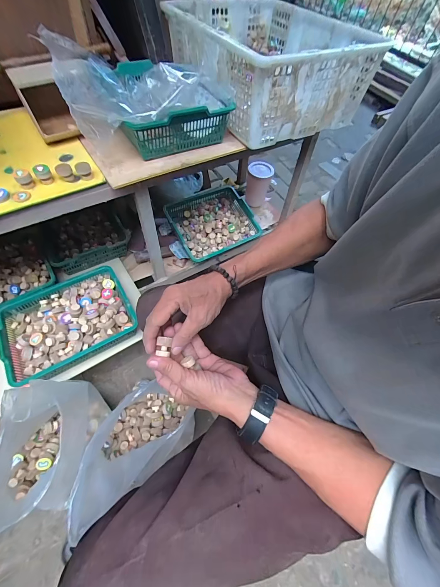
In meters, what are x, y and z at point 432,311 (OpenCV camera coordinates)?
(0.159, 0.013, 0.191)

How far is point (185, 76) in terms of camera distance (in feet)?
1.88

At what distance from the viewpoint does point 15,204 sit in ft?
1.44

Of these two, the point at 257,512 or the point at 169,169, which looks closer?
the point at 257,512

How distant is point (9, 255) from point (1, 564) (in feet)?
2.54

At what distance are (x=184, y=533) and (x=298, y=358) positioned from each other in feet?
0.79

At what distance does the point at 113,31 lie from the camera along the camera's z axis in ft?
2.03

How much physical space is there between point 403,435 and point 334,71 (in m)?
0.65

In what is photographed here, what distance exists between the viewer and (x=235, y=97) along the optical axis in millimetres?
524

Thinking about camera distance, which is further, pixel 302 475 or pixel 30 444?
pixel 30 444

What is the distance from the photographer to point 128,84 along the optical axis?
24.05 inches

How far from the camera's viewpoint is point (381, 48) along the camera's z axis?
515mm

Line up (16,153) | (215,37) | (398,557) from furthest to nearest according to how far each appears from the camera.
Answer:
1. (16,153)
2. (215,37)
3. (398,557)

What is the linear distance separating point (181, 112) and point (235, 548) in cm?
63.4

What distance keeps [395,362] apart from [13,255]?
0.93m

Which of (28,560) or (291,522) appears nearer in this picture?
(291,522)

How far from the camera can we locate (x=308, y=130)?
0.60 meters

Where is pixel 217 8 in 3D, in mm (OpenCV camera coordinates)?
(-9, -792, 693)

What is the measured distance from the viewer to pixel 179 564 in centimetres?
25.4

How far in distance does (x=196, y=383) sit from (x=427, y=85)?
1.228ft

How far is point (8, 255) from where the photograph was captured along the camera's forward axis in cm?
74.3

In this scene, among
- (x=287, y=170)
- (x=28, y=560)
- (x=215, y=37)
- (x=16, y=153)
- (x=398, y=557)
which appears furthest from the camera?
(x=287, y=170)

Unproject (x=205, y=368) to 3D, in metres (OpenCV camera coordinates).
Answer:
(-0.021, 0.109, 0.373)
